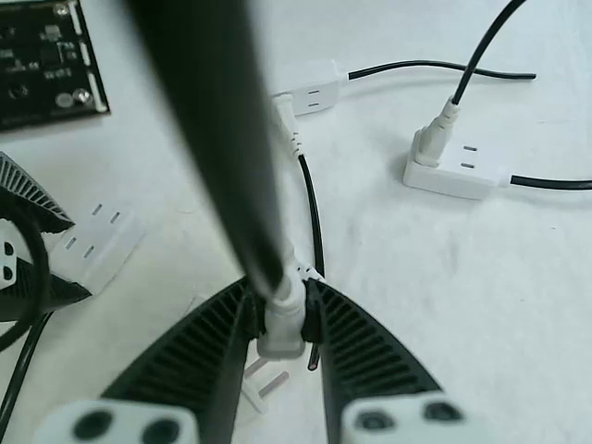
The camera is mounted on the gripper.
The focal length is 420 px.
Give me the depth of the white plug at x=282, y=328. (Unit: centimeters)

It's about 12.4 cm away.

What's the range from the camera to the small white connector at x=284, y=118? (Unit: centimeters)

25.2 cm from the camera.

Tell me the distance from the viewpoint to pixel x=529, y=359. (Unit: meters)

Looks like 0.197 m.

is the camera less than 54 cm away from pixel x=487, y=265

yes

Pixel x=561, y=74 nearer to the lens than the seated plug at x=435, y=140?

no

